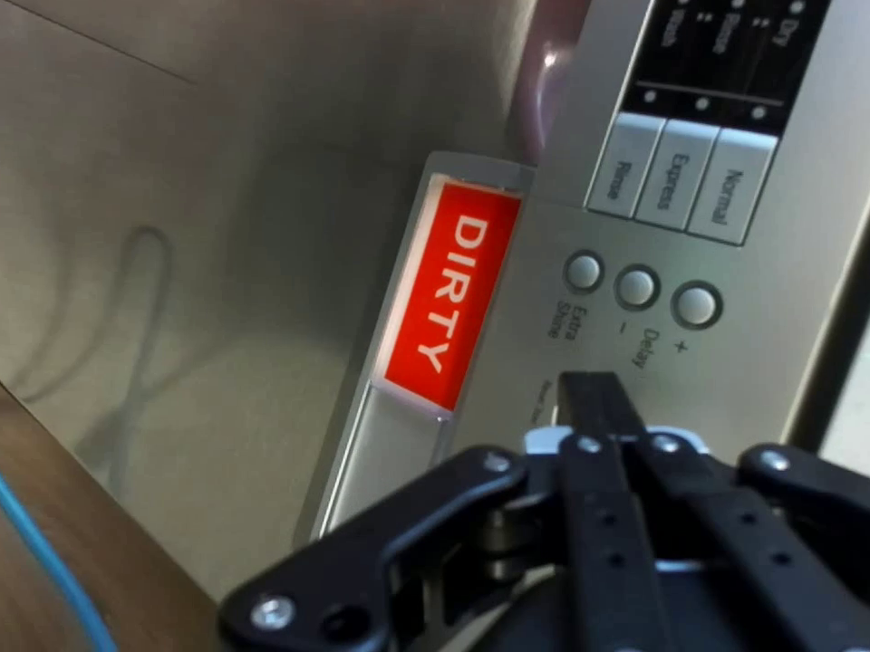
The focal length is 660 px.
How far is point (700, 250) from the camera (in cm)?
18.1
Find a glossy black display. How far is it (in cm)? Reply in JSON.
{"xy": [723, 54], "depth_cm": 18.5}
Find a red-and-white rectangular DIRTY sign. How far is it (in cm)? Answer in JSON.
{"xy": [452, 295], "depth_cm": 23.9}
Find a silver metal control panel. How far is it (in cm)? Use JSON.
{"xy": [777, 280], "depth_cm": 17.2}
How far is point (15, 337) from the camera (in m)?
0.48
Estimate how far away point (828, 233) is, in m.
0.17
